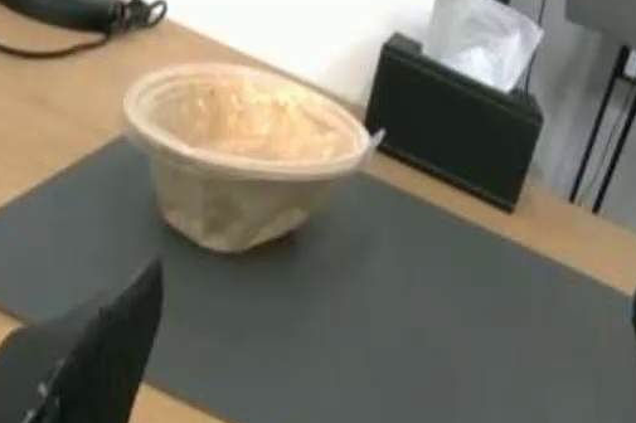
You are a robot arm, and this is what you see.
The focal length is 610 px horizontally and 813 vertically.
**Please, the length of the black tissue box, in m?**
0.194 metres

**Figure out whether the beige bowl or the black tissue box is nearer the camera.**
the beige bowl

